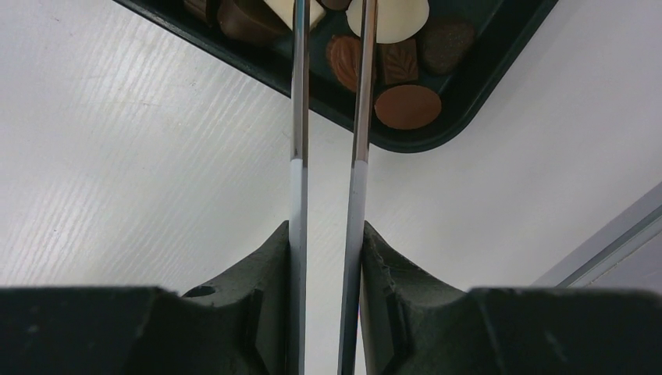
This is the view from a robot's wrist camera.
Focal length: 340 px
open gripper how much for the dark chocolate at (x=398, y=58) in mm? No need to be exact. ~19 mm
The dark chocolate at (x=398, y=58) — depth in mm? No need to be exact. ~174 mm
